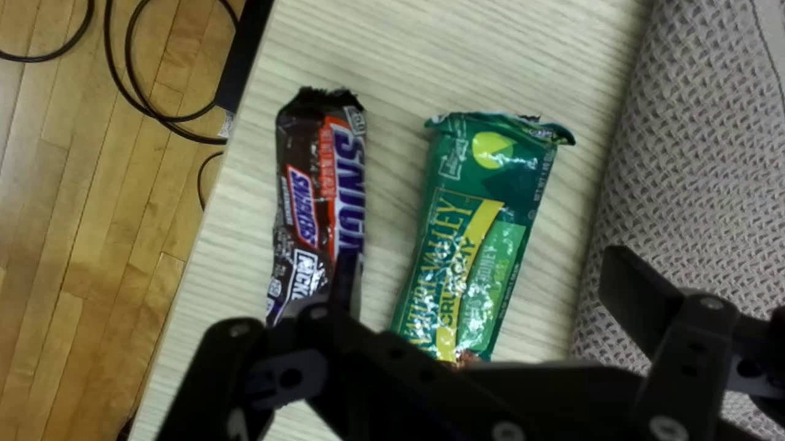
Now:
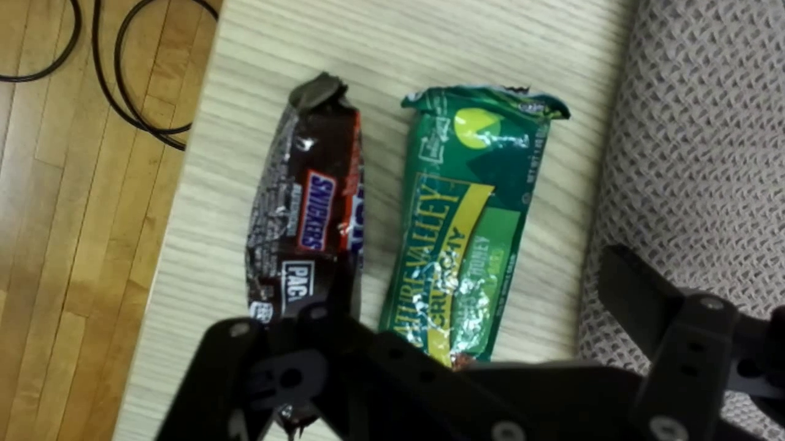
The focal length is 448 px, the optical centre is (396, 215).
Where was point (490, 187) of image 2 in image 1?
[501, 203]
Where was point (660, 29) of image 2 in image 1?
[658, 71]
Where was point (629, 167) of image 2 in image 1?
[624, 191]
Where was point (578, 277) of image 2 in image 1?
[573, 286]
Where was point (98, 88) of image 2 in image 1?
[107, 73]
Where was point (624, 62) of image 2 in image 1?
[625, 97]
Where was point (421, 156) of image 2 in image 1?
[440, 172]
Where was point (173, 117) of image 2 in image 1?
[181, 105]
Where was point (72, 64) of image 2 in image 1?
[83, 47]
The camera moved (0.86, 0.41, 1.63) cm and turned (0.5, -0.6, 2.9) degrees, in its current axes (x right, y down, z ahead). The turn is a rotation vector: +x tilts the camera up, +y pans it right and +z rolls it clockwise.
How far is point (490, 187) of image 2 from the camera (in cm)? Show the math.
Match in image 1: (501, 203)
Lens distortion: small
Corrected for the turn = (501, 203) rotated by (-0.5, 0.6, -2.9) degrees = (505, 201)
Disparity in x = 505 - 490 = 15 px
Pixels from centre = 505 - 396 = 109 px
Depth = (focal length * move right - pixels from centre * move ahead) / disparity = (448 * 0.86 - 109 * 1.63) / 15 = (385.28 - 177.67) / 15 = 207.61 / 15 = 13.8 cm
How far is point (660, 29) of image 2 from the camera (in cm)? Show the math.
Match in image 1: (658, 71)
Lens distortion: small
Corrected for the turn = (658, 71) rotated by (-0.5, 0.6, -2.9) degrees = (656, 61)
Disparity in y = 61 - 29 = 32 px
Pixels from centre = 61 - 215 = -154 px
Depth = (focal length * move down - pixels from centre * move ahead) / disparity = (448 * 0.41 - (-154) * 1.63) / 32 = (183.68 - (-251.02)) / 32 = 434.7 / 32 = 13.6 cm
